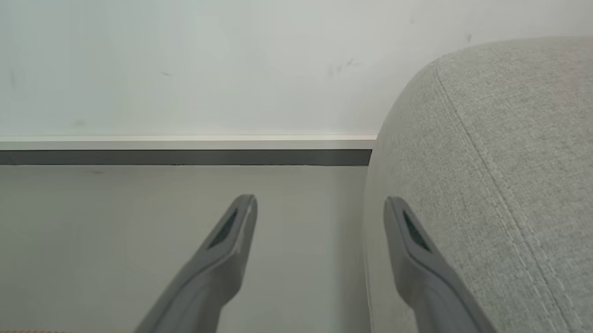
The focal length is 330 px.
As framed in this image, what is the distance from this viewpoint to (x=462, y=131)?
0.627 ft

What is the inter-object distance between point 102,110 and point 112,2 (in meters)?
0.199

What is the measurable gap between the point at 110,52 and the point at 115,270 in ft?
1.121

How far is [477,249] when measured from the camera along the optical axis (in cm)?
14.3

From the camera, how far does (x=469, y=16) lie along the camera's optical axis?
0.454 m

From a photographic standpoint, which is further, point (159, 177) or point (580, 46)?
point (159, 177)

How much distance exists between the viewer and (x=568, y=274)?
0.110m

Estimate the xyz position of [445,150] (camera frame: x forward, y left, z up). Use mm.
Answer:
(194, -92, 10)

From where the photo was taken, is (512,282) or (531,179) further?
(531,179)

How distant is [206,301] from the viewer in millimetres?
73

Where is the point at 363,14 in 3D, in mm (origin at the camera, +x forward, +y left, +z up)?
(468, -96, 219)

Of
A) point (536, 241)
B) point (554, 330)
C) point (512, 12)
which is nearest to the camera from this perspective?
point (554, 330)

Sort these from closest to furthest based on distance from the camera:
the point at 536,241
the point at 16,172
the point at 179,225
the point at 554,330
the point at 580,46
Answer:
the point at 554,330 → the point at 536,241 → the point at 580,46 → the point at 179,225 → the point at 16,172

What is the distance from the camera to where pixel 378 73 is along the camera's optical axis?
52.2 cm

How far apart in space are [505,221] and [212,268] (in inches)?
5.13

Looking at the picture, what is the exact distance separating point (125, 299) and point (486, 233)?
490mm

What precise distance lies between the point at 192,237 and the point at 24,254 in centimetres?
26.9

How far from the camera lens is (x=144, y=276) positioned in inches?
19.34

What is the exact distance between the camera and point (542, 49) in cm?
22.0

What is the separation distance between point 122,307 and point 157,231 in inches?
5.28

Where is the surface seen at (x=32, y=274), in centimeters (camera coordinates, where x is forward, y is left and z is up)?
(50.4, 40.5, -16.6)

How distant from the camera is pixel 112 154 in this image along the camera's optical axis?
672mm

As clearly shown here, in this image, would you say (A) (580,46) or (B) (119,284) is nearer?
(A) (580,46)
